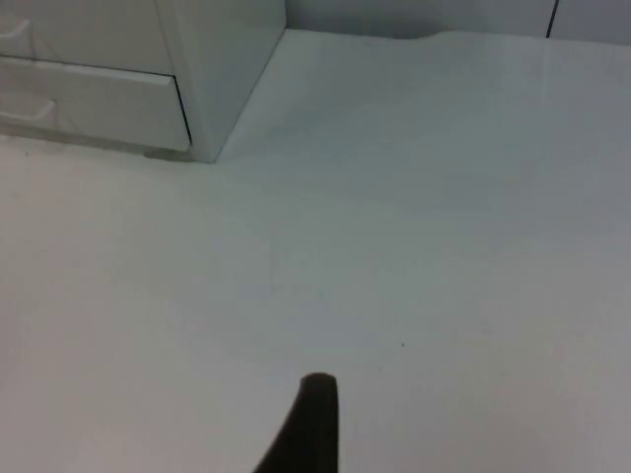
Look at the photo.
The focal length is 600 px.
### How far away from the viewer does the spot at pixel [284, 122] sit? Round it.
Roughly 63 cm from the viewpoint.

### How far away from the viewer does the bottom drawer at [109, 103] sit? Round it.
Roughly 55 cm from the viewpoint.

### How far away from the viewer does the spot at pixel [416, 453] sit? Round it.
Roughly 40 cm from the viewpoint.

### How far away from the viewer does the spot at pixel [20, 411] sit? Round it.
Roughly 42 cm from the viewpoint.

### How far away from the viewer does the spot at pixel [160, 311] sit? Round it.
Roughly 48 cm from the viewpoint.

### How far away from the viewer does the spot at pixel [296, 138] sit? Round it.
Roughly 61 cm from the viewpoint.

